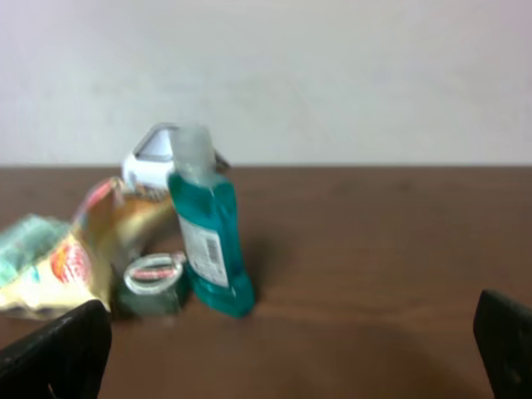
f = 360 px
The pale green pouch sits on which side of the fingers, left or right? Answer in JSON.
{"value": "left"}
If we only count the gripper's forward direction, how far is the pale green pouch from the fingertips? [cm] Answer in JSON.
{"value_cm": 25.6}
